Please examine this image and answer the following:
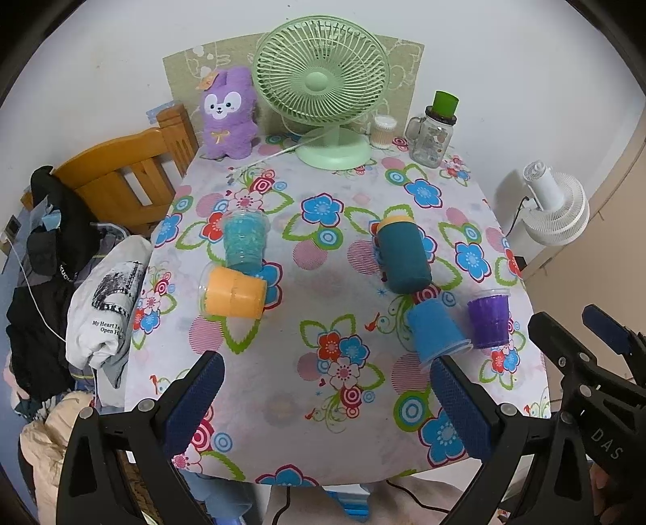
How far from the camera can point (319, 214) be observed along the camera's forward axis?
16.84 inches

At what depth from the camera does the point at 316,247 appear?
1.291ft

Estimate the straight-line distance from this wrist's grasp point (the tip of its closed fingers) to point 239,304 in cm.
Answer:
19.6

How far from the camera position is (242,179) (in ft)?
1.551

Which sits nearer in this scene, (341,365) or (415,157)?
(341,365)

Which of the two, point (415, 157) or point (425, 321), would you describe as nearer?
point (425, 321)

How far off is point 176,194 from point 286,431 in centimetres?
51.1

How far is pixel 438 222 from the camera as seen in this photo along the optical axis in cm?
43.1

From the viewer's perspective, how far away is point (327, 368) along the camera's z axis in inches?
12.17

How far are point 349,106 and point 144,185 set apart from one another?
67.0cm

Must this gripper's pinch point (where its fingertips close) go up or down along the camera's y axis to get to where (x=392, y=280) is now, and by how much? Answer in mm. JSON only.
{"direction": "up", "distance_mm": 36}

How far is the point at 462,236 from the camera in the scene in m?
0.419

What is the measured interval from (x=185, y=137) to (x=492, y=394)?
835 millimetres

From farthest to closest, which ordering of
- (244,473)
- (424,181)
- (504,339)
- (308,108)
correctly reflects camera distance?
(424,181), (308,108), (504,339), (244,473)

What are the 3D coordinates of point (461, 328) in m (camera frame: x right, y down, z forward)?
(0.209, 0.073, 0.335)

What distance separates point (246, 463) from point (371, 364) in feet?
0.710

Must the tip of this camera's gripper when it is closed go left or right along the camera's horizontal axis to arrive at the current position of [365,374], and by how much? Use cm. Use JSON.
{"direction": "right", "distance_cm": 5.2}

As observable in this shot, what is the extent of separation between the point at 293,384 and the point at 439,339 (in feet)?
0.625

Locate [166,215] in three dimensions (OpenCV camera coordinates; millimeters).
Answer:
(-330, -136, 427)

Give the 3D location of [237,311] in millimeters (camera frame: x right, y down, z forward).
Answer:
(-112, 38, 299)

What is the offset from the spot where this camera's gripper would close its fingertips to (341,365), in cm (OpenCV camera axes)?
(2.1, 7.5, 18.1)

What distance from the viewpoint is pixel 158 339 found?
1.026ft

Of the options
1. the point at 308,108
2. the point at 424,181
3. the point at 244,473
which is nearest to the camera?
the point at 244,473

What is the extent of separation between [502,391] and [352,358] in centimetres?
25.2

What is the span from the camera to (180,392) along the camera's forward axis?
74 mm

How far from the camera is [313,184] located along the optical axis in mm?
467

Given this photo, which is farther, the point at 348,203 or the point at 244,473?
the point at 348,203
